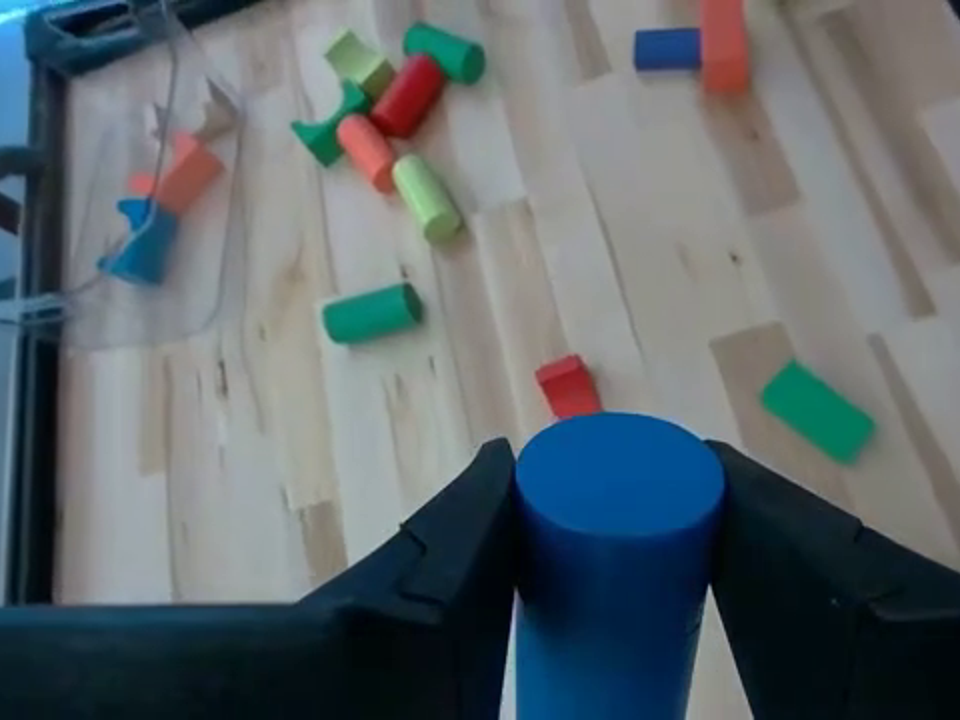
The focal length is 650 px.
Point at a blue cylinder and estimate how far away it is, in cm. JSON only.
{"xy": [615, 539], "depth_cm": 8.2}
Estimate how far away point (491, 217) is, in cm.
47.1
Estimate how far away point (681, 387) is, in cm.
40.5
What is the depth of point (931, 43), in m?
0.434
